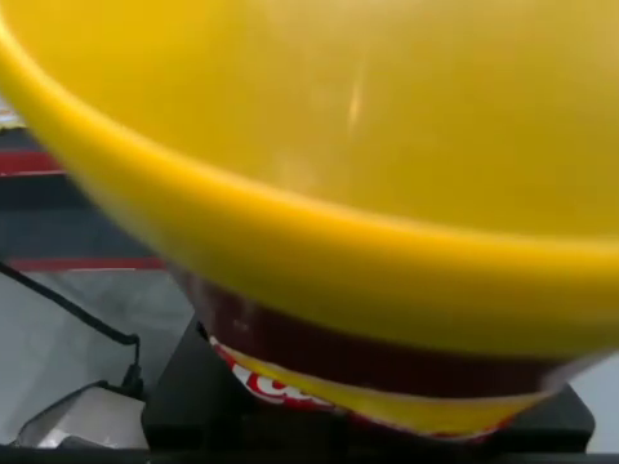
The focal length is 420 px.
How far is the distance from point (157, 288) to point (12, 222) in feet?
1.24

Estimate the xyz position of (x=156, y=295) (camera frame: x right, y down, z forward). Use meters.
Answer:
(-0.376, 0.158, 1.044)

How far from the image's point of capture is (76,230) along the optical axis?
3.270 feet

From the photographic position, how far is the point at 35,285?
42.09 inches

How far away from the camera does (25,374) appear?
3.350 feet

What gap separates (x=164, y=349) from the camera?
1.01 m

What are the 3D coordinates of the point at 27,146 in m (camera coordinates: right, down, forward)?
(-0.409, -0.124, 0.613)

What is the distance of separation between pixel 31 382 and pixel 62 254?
1.063ft

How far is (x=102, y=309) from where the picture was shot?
1.04 m

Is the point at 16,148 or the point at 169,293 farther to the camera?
the point at 169,293

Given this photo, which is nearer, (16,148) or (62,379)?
(16,148)

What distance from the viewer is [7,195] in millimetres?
1032

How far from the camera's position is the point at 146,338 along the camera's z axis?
102.1cm

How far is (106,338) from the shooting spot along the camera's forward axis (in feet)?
3.38

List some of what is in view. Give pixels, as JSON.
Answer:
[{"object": "yellow lid", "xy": [384, 155]}]

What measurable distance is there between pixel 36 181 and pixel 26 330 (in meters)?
0.37

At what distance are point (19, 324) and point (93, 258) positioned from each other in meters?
0.29
